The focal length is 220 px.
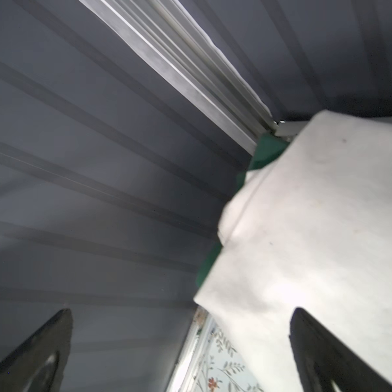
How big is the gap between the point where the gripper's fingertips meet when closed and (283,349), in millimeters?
118

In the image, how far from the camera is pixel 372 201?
16.8 centimetres

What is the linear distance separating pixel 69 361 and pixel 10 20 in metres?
0.325

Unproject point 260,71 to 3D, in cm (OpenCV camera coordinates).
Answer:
(7.5, -13.6, 26.4)

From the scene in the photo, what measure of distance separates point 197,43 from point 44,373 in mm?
282

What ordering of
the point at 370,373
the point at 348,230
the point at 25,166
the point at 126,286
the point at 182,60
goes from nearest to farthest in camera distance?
the point at 370,373, the point at 348,230, the point at 25,166, the point at 182,60, the point at 126,286

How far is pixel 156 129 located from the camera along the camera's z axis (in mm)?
267

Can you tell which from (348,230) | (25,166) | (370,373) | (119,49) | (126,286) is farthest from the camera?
(126,286)

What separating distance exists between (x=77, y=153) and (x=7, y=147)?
5.6cm

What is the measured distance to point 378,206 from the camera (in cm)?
16.5

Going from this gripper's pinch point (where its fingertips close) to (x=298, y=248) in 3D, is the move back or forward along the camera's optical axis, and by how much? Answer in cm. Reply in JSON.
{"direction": "forward", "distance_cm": 8.8}

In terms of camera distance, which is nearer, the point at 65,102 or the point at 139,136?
the point at 65,102

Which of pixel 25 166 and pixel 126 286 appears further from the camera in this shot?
pixel 126 286

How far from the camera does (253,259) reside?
203mm

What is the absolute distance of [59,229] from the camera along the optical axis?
21.6 cm

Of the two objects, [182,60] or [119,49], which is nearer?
[119,49]

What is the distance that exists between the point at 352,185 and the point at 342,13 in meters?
0.121

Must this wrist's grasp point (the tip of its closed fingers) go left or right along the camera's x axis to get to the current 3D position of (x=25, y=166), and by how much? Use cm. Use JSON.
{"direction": "left", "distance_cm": 14.8}

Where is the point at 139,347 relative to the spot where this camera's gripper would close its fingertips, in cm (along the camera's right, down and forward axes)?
(-7.4, 15.1, 21.6)

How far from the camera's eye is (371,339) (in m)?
0.148

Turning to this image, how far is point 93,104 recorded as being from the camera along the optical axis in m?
0.217

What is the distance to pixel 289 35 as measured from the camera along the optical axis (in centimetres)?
20.6

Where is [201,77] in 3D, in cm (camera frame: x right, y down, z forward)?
(0.7, -13.7, 27.2)

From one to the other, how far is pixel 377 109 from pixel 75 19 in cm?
31.8

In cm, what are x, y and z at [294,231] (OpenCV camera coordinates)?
(8.1, 2.7, 18.8)

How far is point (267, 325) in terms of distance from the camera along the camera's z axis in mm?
178

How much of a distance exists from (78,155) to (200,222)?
19.5 cm
